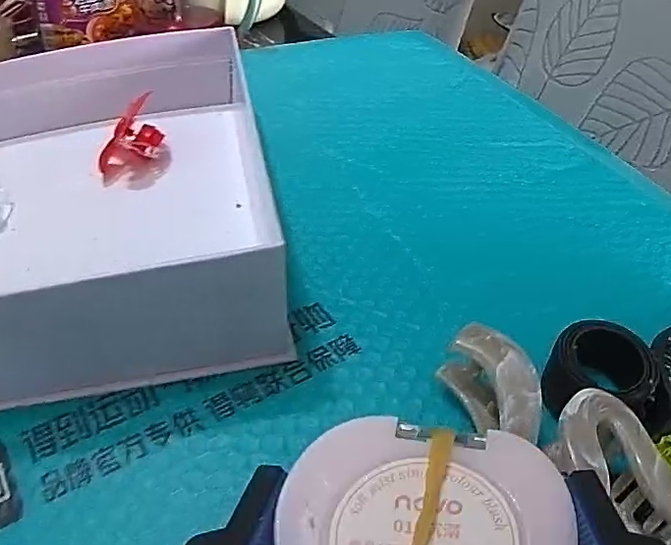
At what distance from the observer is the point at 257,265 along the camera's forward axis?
0.20m

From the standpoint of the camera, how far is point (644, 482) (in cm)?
16.2

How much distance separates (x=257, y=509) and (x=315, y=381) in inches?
5.11

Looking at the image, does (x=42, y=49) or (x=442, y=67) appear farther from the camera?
(x=42, y=49)

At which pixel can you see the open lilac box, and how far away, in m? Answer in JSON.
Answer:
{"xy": [29, 334], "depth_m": 0.196}

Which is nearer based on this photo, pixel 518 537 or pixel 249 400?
pixel 518 537

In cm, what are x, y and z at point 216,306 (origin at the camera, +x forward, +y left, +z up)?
(21.1, 4.2, -1.2)

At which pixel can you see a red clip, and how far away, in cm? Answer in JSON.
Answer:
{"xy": [131, 143], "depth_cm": 31.8}

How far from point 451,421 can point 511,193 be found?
16.0 centimetres

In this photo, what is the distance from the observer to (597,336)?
221 millimetres

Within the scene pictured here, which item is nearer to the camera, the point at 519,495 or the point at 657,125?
the point at 519,495

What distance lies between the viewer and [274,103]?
0.40 m

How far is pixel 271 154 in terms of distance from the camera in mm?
350

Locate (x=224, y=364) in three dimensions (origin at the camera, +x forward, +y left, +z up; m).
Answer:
(0.231, 0.044, -0.035)

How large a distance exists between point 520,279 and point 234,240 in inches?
5.43

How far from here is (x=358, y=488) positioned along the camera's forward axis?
10.3cm

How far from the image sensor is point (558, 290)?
27.3 cm

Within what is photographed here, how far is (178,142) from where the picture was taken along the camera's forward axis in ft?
1.15

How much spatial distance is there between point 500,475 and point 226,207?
23.0cm
